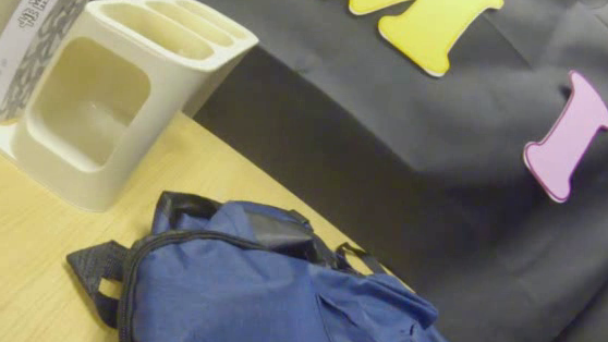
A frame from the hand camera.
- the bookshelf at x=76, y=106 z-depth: 232 mm.
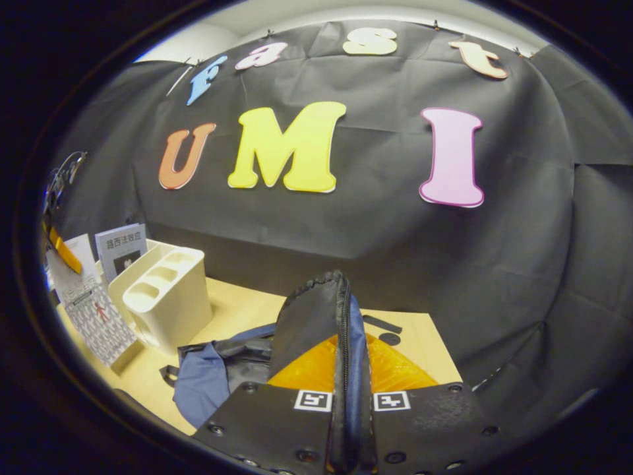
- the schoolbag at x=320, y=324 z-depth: 151 mm.
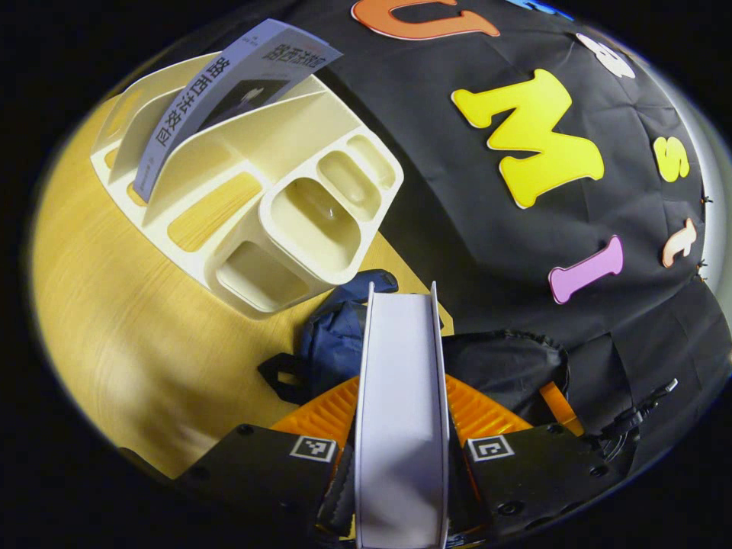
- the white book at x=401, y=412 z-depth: 90 mm.
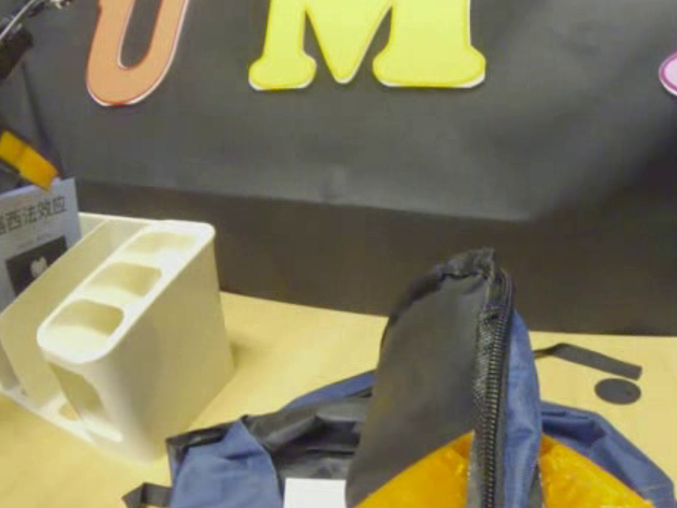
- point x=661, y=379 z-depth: 459 mm.
